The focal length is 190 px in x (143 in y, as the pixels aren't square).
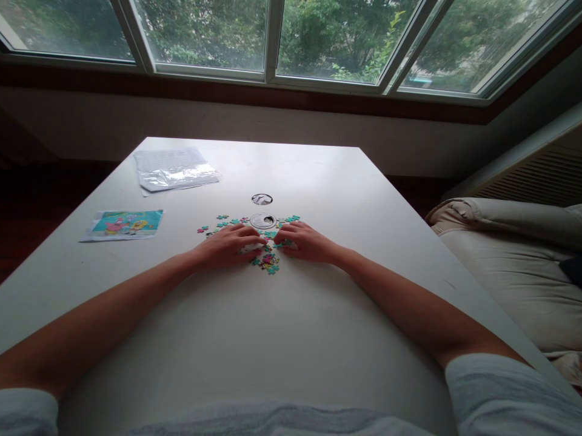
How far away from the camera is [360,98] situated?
1.23 metres

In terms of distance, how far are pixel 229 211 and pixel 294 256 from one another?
9.18 inches

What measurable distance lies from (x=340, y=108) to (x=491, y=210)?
118.5cm

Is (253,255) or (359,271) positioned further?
(253,255)

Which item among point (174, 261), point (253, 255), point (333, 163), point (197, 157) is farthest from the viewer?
point (333, 163)

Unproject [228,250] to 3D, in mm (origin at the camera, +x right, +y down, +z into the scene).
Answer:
(-118, 82, 343)

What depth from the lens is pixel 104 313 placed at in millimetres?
235

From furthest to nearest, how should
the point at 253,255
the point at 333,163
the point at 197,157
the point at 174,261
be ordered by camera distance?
the point at 333,163 → the point at 197,157 → the point at 253,255 → the point at 174,261

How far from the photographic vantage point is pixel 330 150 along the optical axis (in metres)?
0.84

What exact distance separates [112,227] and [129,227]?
37 millimetres

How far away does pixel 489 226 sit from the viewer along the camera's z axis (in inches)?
47.20

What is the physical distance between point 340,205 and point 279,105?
1153mm

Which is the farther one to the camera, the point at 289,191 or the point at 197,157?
the point at 197,157

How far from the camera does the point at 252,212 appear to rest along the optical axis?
19.49 inches

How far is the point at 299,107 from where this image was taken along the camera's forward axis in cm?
125.6

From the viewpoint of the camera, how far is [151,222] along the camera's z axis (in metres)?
0.42

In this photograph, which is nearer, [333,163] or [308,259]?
[308,259]

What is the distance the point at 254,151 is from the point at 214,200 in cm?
38.8

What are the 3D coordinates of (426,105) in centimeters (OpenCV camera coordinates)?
(88.0, -98.4, 134.1)

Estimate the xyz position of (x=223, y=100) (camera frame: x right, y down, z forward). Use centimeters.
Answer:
(-42.7, -97.9, 113.8)

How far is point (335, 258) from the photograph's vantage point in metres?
0.36

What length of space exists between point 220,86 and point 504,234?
211.0cm

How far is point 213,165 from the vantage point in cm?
62.8
